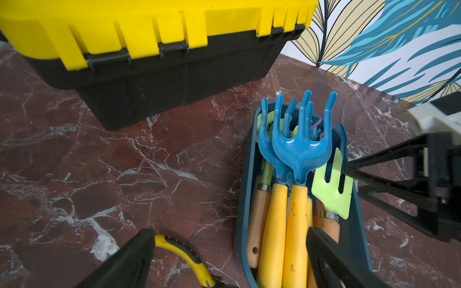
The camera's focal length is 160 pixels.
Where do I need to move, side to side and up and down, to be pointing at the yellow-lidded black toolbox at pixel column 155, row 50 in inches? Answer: Left by 2.6 inches, up by 3.6 inches
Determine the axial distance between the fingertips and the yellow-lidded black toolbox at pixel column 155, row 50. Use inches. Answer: 3.9 inches
